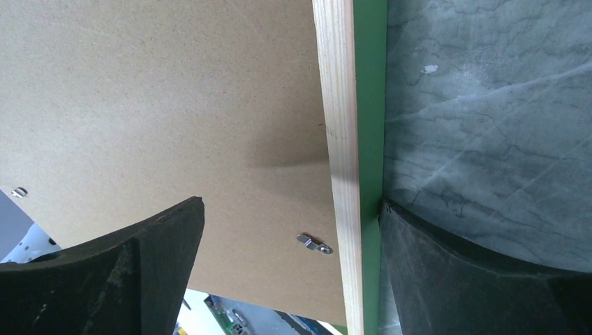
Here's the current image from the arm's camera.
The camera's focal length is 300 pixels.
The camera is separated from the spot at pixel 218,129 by 153mm.
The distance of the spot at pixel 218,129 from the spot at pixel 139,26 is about 56mm.
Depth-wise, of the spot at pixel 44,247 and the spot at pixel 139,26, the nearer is the spot at pixel 139,26.
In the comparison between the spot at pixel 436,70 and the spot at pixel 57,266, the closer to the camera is the spot at pixel 57,266.
